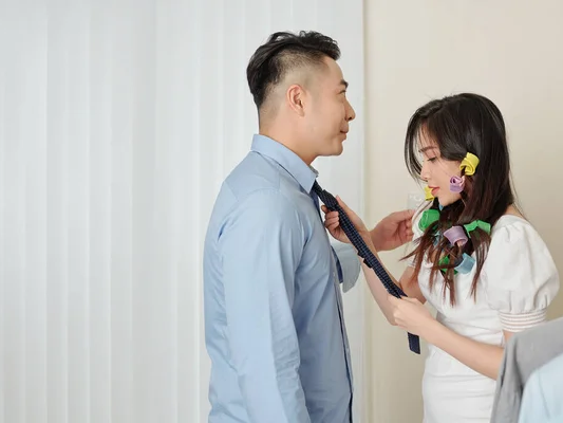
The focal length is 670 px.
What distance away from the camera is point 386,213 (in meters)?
2.69

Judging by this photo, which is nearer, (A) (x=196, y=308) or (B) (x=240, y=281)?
(B) (x=240, y=281)

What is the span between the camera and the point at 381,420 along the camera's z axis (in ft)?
9.03

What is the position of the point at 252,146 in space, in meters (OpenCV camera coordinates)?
(-0.07, -0.16, 1.65)

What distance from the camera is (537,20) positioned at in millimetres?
2456

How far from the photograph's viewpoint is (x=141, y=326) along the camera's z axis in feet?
8.14

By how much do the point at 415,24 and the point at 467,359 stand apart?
1.53m

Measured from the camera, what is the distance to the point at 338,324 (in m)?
1.56

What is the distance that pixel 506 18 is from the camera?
2.51 m

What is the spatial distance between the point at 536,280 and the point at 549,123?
1.13 metres

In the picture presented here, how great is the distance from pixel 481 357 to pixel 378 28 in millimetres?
1573

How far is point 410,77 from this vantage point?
265 cm

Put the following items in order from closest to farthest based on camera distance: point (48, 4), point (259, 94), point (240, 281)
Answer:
point (240, 281) < point (259, 94) < point (48, 4)

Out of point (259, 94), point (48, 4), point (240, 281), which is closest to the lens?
point (240, 281)

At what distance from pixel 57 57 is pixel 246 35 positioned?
69 cm

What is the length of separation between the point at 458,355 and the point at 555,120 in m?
1.23

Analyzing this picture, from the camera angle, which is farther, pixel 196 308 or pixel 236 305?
pixel 196 308

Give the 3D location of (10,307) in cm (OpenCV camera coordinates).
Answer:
(-97, 34, 240)

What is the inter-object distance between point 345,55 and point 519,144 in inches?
28.8

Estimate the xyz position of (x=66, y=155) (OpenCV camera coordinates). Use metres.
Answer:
(-0.78, -0.20, 2.44)

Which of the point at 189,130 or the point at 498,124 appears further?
the point at 189,130

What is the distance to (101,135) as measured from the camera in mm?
2455

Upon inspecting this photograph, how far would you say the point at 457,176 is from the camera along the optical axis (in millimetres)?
1686
